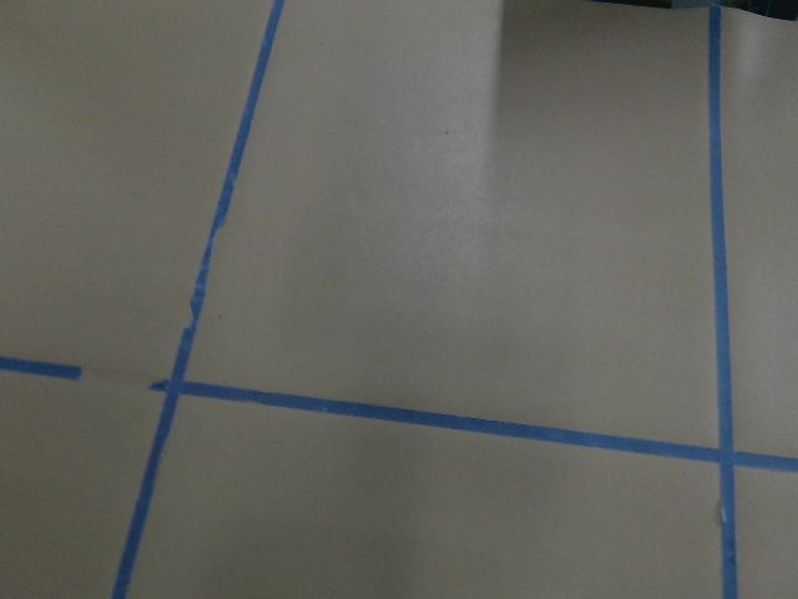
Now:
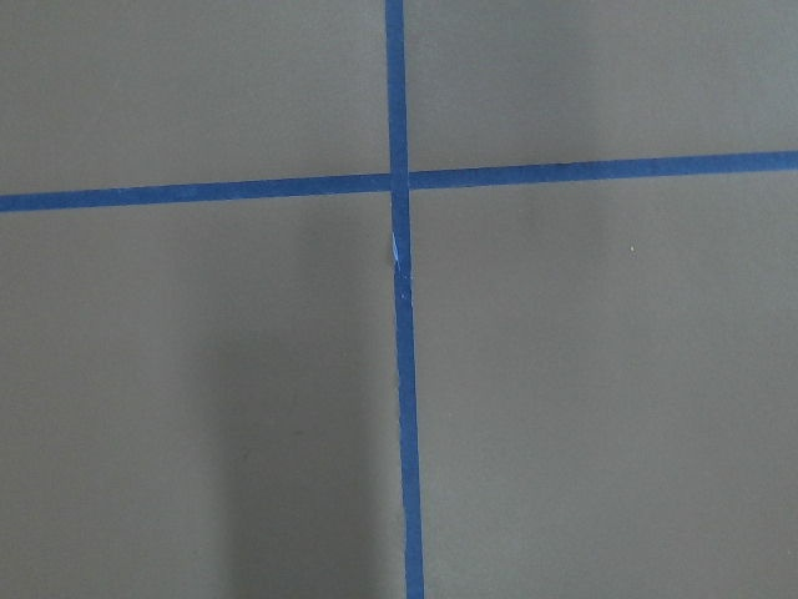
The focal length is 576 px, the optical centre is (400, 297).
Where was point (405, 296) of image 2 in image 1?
[731, 553]
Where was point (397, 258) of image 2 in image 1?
[724, 520]
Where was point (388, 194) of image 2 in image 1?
[717, 465]
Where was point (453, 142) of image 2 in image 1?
[768, 434]
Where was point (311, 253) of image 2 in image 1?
[653, 503]
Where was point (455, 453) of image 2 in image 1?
out of view
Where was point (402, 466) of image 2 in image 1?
out of view
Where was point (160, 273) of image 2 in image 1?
[525, 498]
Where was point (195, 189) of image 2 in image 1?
[561, 433]
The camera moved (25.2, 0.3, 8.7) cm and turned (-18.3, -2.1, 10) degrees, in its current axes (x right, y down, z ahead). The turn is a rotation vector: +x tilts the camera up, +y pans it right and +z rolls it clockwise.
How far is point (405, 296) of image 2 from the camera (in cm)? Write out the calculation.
In image 1: (731, 553)
Lens distortion: small
With the camera's turn undone = (731, 553) rotated by (18.3, 2.1, -10) degrees = (758, 300)
Disparity in x = 758 - 405 = 353 px
Pixels from centre = 758 - 400 = 358 px
Depth = (focal length × move right - pixels from centre × move ahead) / disparity = (576 × 25.2 - 358 × 8.7) / 353 = (14515.2 - 3114.6) / 353 = 11400.6 / 353 = 32.3 cm
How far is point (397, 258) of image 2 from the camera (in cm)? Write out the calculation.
In image 1: (724, 520)
Lens distortion: small
With the camera's turn undone = (724, 520) rotated by (18.3, 2.1, -10) degrees = (751, 271)
Disparity in x = 751 - 397 = 354 px
Pixels from centre = 751 - 400 = 351 px
Depth = (focal length × move right - pixels from centre × move ahead) / disparity = (576 × 25.2 - 351 × 8.7) / 354 = (14515.2 - 3053.7) / 354 = 11461.5 / 354 = 32.4 cm
